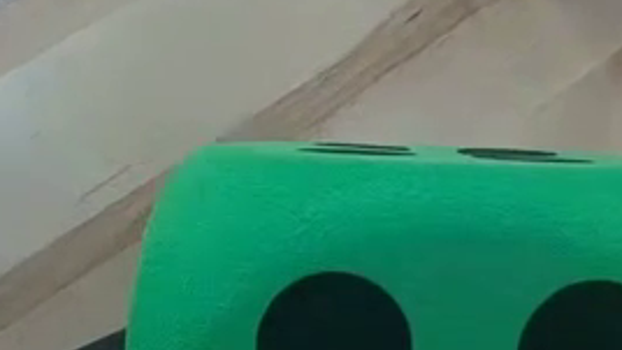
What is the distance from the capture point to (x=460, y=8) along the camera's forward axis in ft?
0.742

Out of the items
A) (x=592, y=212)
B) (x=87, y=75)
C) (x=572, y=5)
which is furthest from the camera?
(x=572, y=5)

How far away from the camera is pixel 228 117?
0.681 ft

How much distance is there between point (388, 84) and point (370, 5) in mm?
24

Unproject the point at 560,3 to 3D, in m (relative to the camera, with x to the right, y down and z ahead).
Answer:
(0.078, -0.053, 0.232)

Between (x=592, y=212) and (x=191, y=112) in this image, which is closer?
(x=592, y=212)

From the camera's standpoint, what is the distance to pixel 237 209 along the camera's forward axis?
85 mm

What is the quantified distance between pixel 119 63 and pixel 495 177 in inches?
5.74

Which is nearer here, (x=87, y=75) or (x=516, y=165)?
(x=516, y=165)

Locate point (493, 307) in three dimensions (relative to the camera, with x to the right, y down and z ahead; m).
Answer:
(0.020, 0.014, 0.080)

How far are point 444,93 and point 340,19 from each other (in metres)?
0.037

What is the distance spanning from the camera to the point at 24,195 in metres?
0.195

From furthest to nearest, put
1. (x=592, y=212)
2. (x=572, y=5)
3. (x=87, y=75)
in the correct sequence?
1. (x=572, y=5)
2. (x=87, y=75)
3. (x=592, y=212)

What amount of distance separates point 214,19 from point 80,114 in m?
0.045

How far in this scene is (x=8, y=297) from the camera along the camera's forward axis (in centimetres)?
18.8

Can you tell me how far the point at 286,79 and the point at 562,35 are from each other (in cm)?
8.7

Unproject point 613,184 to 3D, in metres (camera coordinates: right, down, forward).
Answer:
(0.035, 0.001, 0.083)

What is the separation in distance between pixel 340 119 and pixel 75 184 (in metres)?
0.072

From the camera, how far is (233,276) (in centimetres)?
8.2

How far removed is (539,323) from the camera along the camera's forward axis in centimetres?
7.9

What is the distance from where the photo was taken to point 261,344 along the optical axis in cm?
8.1

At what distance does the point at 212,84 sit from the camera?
20.9cm

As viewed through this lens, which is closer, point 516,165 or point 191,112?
point 516,165
